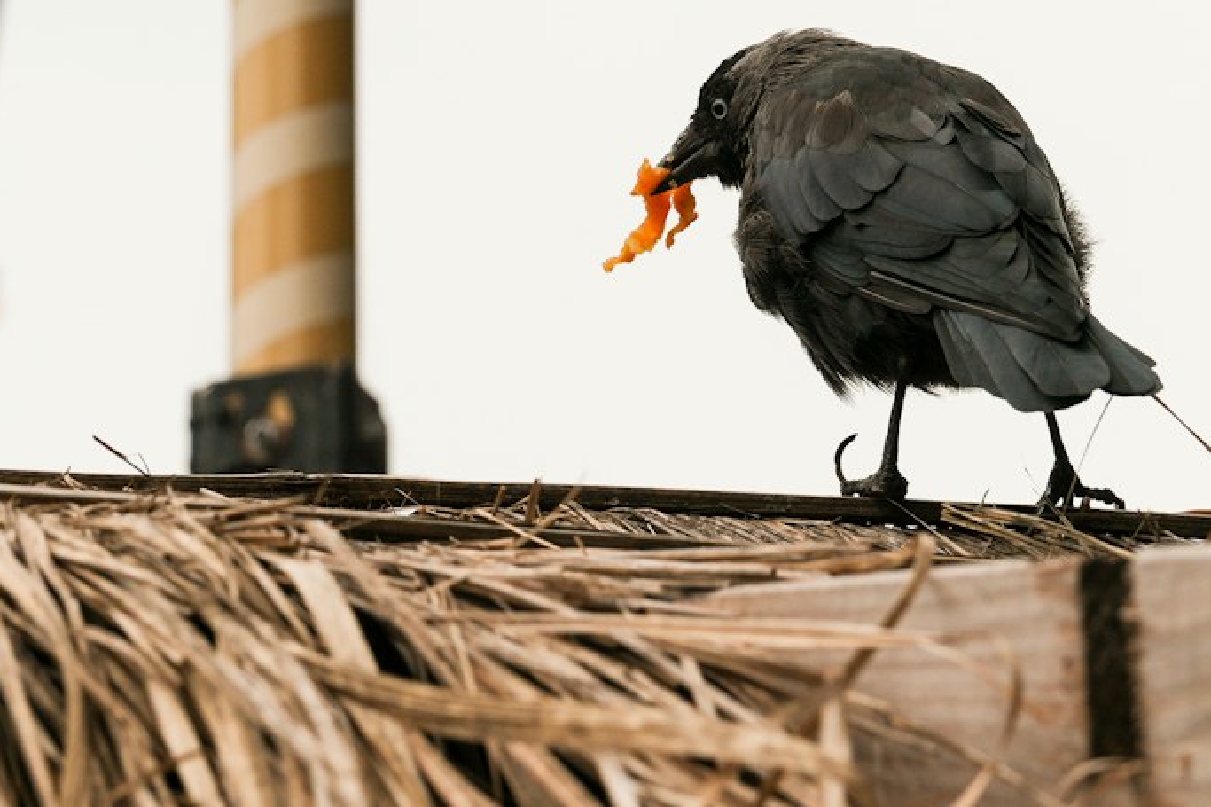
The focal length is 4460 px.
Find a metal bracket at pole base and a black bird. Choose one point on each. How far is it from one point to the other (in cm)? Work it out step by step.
Metal bracket at pole base: at (288, 421), depth ≈ 200.5 cm
Black bird: at (905, 235), depth ≈ 217.6 cm
Gap across the image ≈ 29.4 cm
Depth gap = 217.6 - 200.5 = 17.1 cm
Distance = √(gap across the image² + depth gap²) = √(29.4² + 17.1²) = 34.0 cm
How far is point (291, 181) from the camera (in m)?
2.190
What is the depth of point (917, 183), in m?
2.198
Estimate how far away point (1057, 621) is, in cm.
121.4
